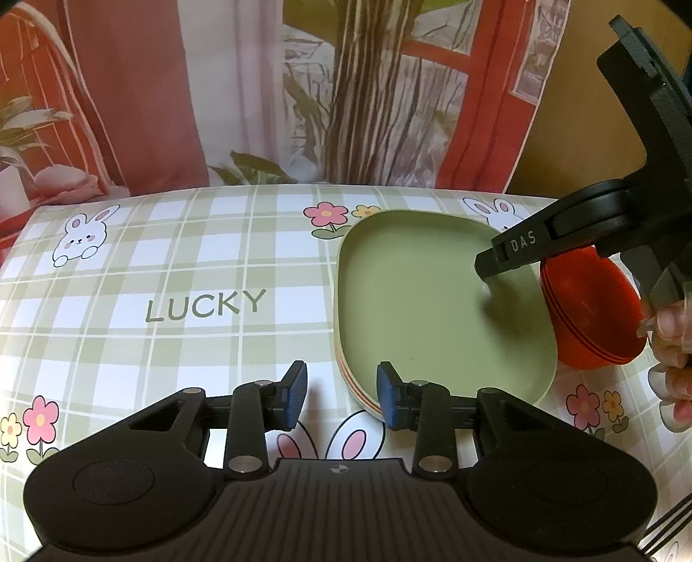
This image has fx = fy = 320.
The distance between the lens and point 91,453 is 5.0 cm.
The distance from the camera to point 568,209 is 10.6 cm.
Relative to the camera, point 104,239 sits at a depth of 25.2 cm.
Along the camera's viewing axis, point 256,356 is 20.0 cm out.
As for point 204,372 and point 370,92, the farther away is point 370,92.
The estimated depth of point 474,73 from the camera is 26.1 cm.
